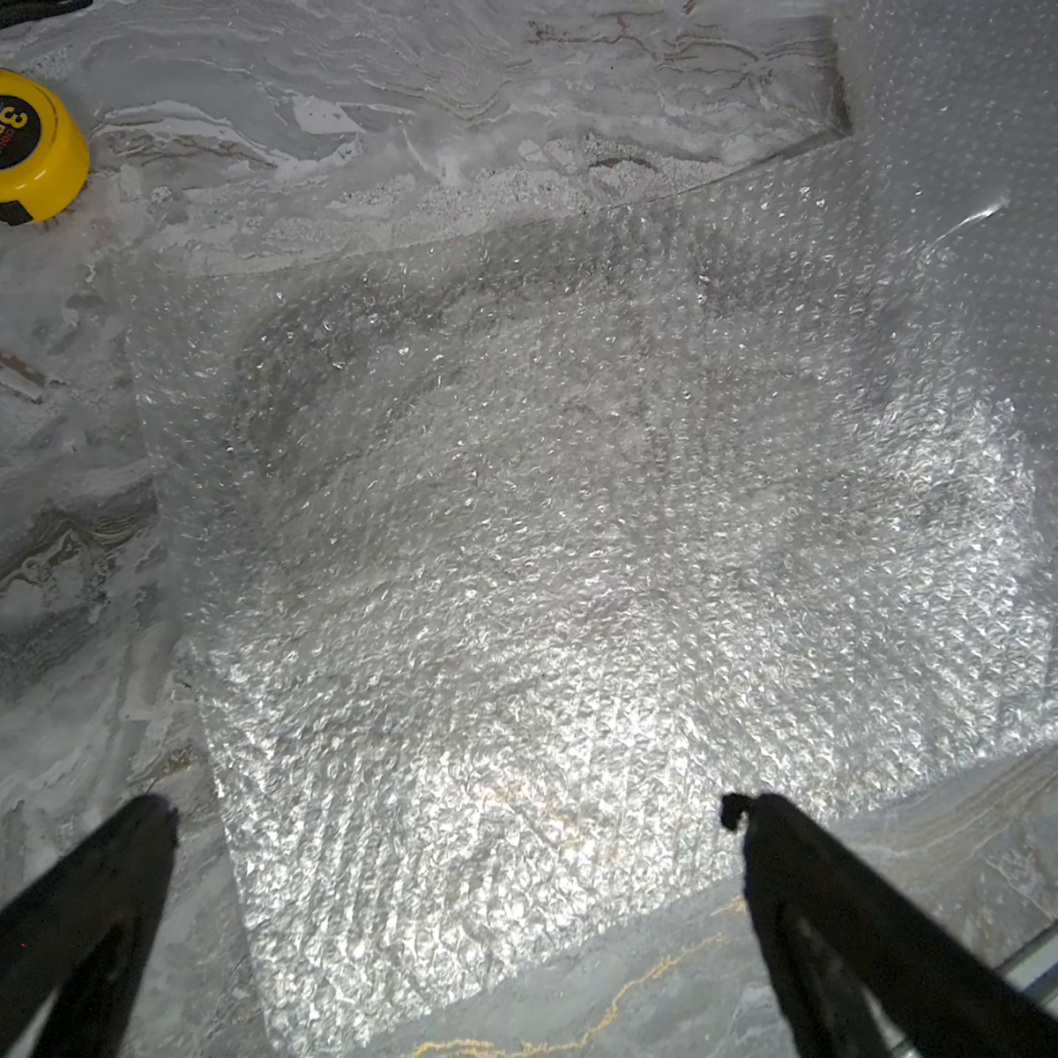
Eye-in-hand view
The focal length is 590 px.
longest dimension the bubble wrap @ (609, 545) Approx. 43.5 centimeters
